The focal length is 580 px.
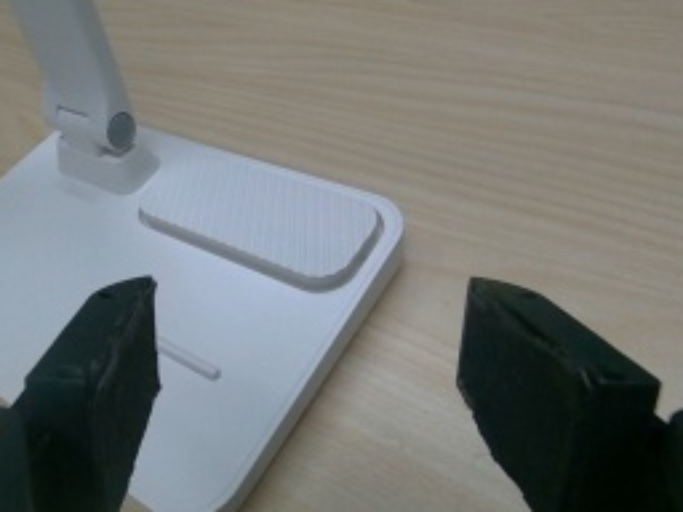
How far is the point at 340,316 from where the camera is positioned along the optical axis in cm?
17.1

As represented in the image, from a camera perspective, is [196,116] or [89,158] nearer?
[89,158]

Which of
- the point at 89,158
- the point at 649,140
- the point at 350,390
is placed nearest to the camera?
the point at 350,390

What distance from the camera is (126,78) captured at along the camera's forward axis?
310 mm

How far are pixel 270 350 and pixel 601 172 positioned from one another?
143 mm

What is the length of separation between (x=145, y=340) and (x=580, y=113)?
0.221 metres

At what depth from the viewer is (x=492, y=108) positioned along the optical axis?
261mm

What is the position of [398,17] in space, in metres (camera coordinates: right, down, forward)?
(0.030, -0.128, 0.324)

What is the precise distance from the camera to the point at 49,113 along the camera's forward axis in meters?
0.212

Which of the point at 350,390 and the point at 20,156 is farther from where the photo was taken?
the point at 20,156

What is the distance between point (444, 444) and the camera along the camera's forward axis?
16.0 cm

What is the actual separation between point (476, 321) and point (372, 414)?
8.0cm

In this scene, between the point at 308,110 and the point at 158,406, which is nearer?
the point at 158,406

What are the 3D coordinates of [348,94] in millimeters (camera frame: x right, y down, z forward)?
(2, -76, 279)

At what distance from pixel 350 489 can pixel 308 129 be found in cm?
16.2

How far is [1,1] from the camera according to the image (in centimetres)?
41.0

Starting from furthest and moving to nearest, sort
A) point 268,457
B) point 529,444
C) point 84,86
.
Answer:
1. point 84,86
2. point 268,457
3. point 529,444

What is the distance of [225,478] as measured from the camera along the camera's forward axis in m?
0.143

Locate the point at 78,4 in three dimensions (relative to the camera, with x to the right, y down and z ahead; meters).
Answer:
(-0.084, -0.081, 0.179)

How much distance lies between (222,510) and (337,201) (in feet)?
0.339

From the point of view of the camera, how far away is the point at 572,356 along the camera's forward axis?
0.076m

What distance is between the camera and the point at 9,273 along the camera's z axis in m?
0.194

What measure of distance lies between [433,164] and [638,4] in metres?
0.153
